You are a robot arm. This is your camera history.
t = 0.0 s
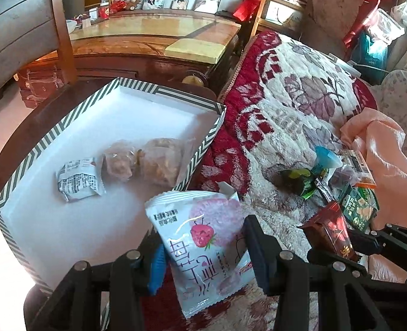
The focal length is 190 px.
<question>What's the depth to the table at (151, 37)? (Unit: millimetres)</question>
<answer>The distance between the camera and the table at (151, 37) comes out to 534 millimetres.</answer>
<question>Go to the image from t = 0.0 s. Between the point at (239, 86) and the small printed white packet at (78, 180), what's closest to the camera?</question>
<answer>Looking at the point at (239, 86) and the small printed white packet at (78, 180), what sits nearer the lens is the small printed white packet at (78, 180).</answer>
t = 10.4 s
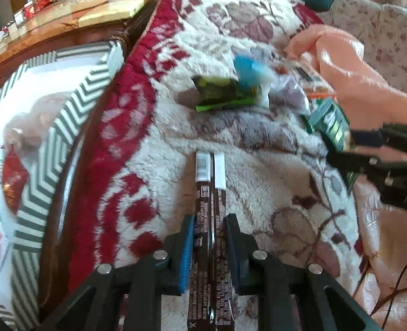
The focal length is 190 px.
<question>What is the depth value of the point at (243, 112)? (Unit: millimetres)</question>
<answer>Looking through the camera, the point at (243, 112) is about 194 millimetres away.</answer>
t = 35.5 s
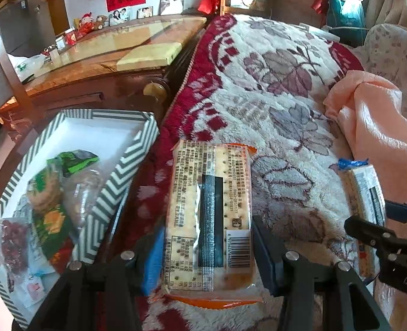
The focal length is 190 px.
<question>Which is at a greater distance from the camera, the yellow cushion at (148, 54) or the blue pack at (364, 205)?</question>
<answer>When the yellow cushion at (148, 54) and the blue pack at (364, 205) are compared by camera distance, the farther is the yellow cushion.</answer>
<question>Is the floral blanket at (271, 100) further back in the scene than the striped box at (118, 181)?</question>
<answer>yes</answer>
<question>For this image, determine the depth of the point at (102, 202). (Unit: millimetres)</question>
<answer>The point at (102, 202) sits 157 millimetres from the camera.</answer>
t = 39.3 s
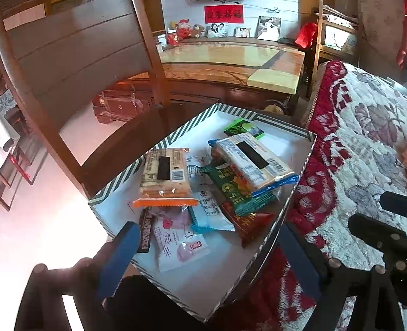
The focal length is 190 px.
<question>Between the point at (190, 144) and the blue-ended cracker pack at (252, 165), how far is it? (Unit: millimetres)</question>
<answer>In the real scene, the blue-ended cracker pack at (252, 165) and the point at (190, 144) are separated by 156 millimetres, point to point.</answer>
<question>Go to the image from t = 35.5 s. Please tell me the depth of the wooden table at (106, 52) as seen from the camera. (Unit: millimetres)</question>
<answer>The wooden table at (106, 52) is at a depth of 536 millimetres.</answer>
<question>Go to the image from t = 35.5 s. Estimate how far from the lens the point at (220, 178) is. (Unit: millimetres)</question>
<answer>The point at (220, 178) sits 121 millimetres from the camera.</answer>
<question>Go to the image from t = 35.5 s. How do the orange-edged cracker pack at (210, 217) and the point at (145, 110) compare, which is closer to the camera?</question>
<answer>Of the orange-edged cracker pack at (210, 217) and the point at (145, 110), nearest the camera position is the orange-edged cracker pack at (210, 217).</answer>
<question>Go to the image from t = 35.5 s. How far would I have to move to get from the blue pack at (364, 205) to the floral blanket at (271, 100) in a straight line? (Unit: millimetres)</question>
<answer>The distance of the blue pack at (364, 205) from the floral blanket at (271, 100) is about 259 millimetres.</answer>
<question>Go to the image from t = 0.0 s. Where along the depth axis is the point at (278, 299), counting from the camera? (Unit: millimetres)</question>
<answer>The range from the camera to the point at (278, 299) is 157 millimetres.</answer>
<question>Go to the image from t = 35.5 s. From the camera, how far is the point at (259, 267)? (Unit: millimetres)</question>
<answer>From where the picture was taken, the point at (259, 267) is about 81 millimetres away.</answer>
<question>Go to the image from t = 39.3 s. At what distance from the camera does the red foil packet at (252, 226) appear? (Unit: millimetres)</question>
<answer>The red foil packet at (252, 226) sits 191 millimetres from the camera.</answer>
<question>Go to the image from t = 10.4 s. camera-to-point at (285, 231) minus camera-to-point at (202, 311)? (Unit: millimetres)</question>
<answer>The depth offset of the point at (285, 231) relative to the point at (202, 311) is 75 millimetres.</answer>
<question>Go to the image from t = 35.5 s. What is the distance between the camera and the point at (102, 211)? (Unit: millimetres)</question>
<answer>The depth of the point at (102, 211) is 159 millimetres.</answer>
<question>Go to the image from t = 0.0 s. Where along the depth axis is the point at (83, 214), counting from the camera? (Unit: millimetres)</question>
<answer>The point at (83, 214) sits 177 millimetres from the camera.</answer>
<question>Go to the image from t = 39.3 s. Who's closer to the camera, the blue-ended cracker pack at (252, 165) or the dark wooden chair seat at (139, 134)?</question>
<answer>Comparing the blue-ended cracker pack at (252, 165) and the dark wooden chair seat at (139, 134), the smaller distance from the camera belongs to the blue-ended cracker pack.</answer>
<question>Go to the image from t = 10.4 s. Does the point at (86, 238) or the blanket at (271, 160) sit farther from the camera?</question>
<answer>Of the pair the point at (86, 238) and the blanket at (271, 160), the one farther out is the blanket at (271, 160).</answer>
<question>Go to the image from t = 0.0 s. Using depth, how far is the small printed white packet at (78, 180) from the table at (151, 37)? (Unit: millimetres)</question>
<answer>Measured point to point, the small printed white packet at (78, 180) and the table at (151, 37) are 599 millimetres apart.</answer>
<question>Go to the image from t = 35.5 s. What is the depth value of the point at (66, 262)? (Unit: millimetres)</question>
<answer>The estimated depth of the point at (66, 262) from the camera is 122 millimetres.</answer>
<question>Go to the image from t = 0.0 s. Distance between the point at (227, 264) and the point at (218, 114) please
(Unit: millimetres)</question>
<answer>The actual distance between the point at (227, 264) and the point at (218, 114) is close to 229 millimetres.</answer>
